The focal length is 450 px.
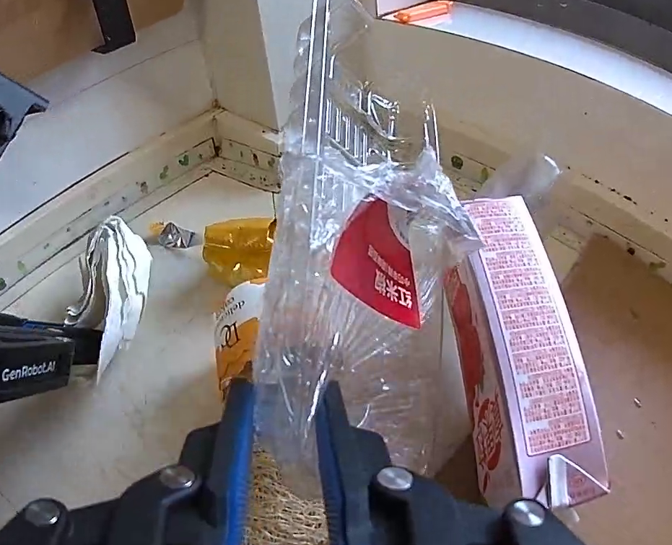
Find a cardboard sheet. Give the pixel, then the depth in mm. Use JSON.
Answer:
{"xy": [657, 359], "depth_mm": 209}

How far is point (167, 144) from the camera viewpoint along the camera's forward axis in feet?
1.131

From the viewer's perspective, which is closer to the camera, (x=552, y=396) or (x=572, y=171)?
(x=552, y=396)

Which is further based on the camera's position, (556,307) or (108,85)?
(108,85)

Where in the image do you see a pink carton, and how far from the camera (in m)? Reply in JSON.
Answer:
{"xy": [528, 344], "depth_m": 0.154}

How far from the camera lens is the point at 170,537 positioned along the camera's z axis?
6.1 cm

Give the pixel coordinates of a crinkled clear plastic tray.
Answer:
(340, 229)

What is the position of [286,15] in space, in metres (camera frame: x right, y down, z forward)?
(-0.031, -0.186, 0.279)

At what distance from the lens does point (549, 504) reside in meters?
0.122

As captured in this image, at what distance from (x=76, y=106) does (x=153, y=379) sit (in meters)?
0.215

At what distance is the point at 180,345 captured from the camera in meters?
0.246

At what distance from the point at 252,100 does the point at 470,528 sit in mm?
335

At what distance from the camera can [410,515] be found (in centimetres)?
6.7

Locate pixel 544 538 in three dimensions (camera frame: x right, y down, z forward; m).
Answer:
(0.037, 0.045, 0.060)

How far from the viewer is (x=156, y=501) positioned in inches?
2.56

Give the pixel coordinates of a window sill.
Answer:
(607, 71)

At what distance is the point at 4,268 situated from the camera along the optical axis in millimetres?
274

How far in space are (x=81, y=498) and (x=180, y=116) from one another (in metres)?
0.311

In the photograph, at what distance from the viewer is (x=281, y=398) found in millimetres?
110

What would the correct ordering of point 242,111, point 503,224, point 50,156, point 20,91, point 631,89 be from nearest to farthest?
1. point 20,91
2. point 503,224
3. point 631,89
4. point 50,156
5. point 242,111

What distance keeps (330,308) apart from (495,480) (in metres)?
0.099
